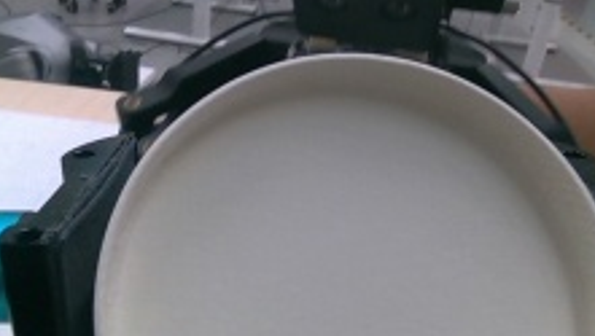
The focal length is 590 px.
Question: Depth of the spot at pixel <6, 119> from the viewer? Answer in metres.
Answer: 0.485 m

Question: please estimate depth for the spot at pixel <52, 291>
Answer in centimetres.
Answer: 7.3 cm

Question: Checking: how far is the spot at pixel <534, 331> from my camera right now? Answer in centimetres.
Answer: 8.4 cm

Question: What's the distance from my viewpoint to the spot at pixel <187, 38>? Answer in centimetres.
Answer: 264.7 cm

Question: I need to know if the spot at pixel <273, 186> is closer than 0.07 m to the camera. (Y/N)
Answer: N

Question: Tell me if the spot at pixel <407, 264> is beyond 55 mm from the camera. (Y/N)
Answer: Y

